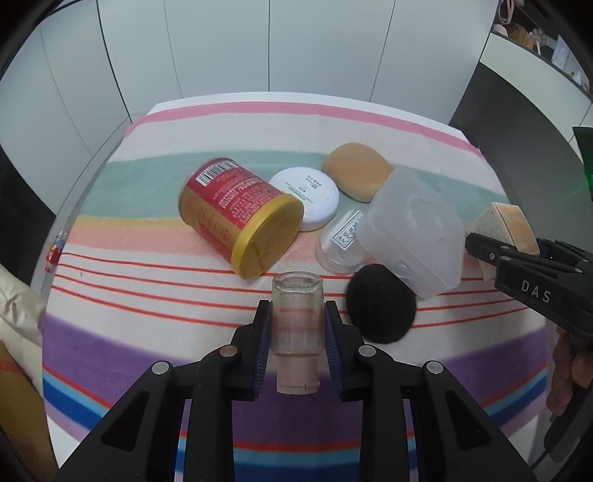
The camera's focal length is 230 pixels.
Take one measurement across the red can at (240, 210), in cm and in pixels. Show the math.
Physical size ≈ 4.7 cm
Edge pixels: (209, 242), (268, 183)
Size in the image = sqrt((268 - 209)^2 + (242 - 183)^2) = 83 px
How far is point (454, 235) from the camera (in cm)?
14.1
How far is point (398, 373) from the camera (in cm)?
6.3
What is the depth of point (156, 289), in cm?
14.2
